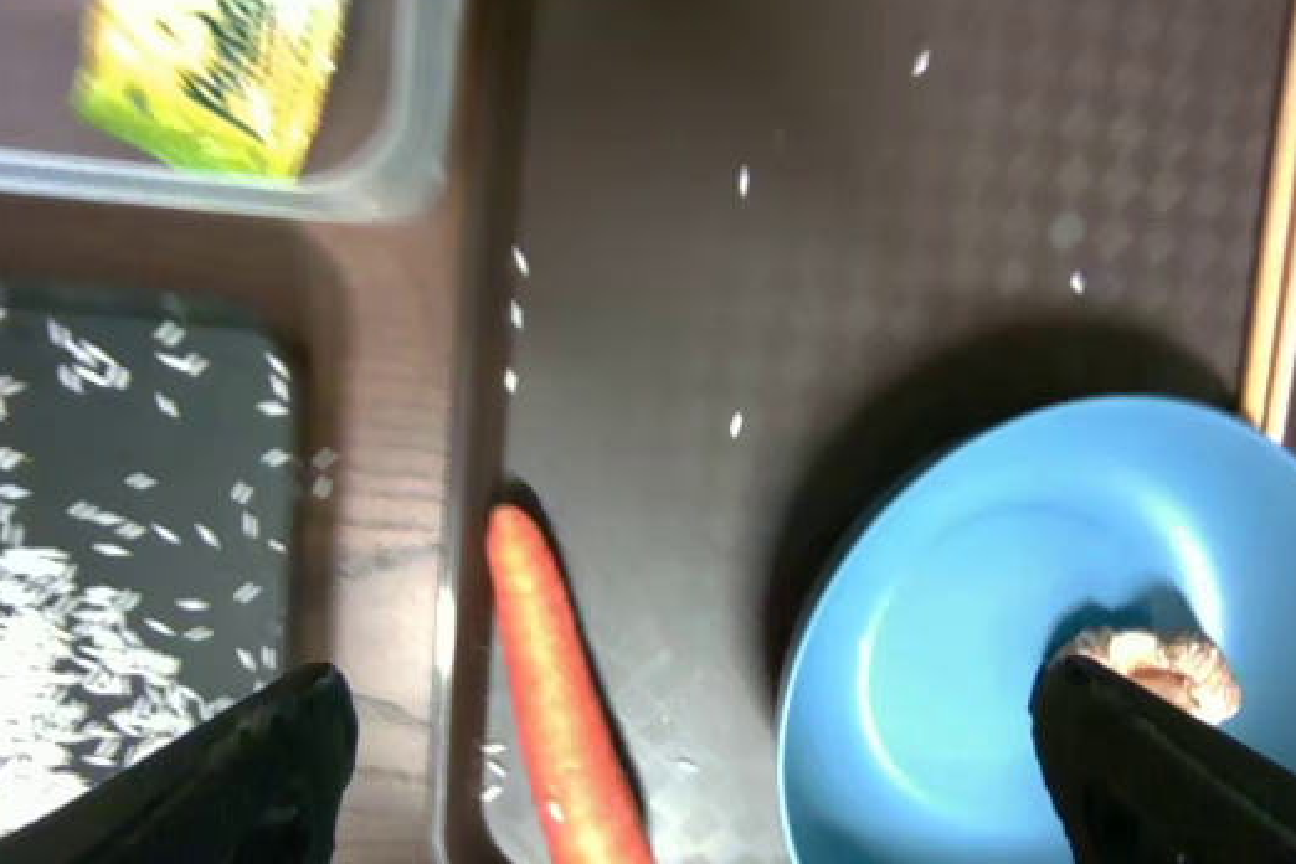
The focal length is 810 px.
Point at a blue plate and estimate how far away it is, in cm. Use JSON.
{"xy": [1118, 507], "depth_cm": 27.6}
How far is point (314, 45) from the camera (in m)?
0.218
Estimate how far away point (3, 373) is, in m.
0.222
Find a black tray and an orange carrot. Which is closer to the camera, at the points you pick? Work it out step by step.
Black tray: at (969, 259), depth ≈ 26.5 cm
Orange carrot: at (594, 828), depth ≈ 24.1 cm
Compare the depths: 24.1 < 26.5
Answer: orange carrot
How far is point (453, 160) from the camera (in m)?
0.230
